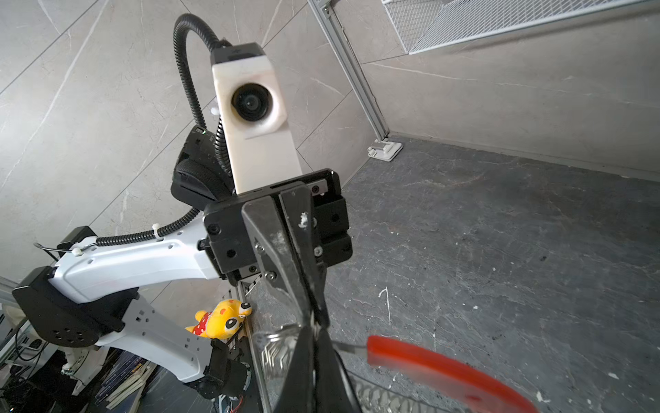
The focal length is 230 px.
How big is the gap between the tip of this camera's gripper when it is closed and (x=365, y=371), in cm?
39.5

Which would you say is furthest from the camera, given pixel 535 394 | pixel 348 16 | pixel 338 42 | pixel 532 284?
pixel 338 42

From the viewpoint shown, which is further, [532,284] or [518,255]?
[518,255]

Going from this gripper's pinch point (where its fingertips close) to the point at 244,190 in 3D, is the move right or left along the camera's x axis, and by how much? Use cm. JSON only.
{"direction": "left", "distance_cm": 5.1}

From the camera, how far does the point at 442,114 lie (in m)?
0.585

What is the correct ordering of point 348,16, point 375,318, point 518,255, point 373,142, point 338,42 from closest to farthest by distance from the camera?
point 518,255 → point 375,318 → point 348,16 → point 338,42 → point 373,142

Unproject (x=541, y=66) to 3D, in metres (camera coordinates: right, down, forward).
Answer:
(0.351, -0.204, 0.362)

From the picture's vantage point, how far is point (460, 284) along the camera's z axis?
0.403 m

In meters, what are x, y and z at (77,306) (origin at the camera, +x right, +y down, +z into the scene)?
(-0.302, 0.117, 0.290)

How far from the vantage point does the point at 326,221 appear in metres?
0.176

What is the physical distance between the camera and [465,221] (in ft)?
1.521

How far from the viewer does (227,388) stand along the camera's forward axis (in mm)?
500

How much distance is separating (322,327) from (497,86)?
544 millimetres

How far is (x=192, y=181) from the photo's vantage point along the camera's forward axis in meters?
0.198

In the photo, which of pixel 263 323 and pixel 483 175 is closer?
pixel 483 175

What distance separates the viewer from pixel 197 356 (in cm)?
45.6

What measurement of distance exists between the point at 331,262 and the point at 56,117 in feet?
2.257

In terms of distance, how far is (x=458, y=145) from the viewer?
1.936ft

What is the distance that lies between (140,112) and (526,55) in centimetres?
77.8

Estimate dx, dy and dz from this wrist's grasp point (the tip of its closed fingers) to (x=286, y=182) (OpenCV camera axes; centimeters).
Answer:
(-2.3, -6.7, 7.0)

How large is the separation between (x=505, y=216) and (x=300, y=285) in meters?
0.475

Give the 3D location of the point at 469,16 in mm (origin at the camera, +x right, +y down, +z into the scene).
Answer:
(214, -250, 325)

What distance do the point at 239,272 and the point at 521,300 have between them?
1.342 ft

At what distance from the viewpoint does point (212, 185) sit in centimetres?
20.2

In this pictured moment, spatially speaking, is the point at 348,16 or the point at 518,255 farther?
the point at 348,16

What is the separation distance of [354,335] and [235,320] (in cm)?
33.7

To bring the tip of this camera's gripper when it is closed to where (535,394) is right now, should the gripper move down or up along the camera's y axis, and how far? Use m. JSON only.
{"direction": "down", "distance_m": 0.164}
